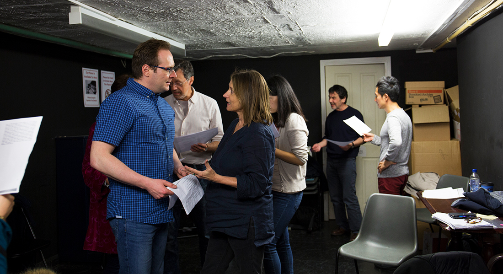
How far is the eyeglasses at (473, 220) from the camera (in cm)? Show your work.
Opposite edges: (466, 221), (482, 219)
Physical span ≈ 9.6 cm
Span in pixels = √((482 - 466)² + (221 - 219)²) = 16 px
Focal length ≈ 360 px
Depth = focal length · physical span / span in pixels = 360 · 9.6 / 16 = 216.0 cm
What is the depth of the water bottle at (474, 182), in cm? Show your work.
Opposite edges: (474, 168), (475, 191)
Physical span ≈ 17.7 cm
Span in pixels = √((475 - 474)² + (191 - 168)²) = 23 px
Depth = focal length · physical span / span in pixels = 360 · 17.7 / 23 = 277.0 cm
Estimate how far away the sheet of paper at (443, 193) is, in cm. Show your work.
Opposite edges: (422, 196), (463, 191)
Physical span ≈ 35.7 cm
Span in pixels = √((463 - 422)² + (196 - 191)²) = 41 px
Depth = focal length · physical span / span in pixels = 360 · 35.7 / 41 = 313.5 cm
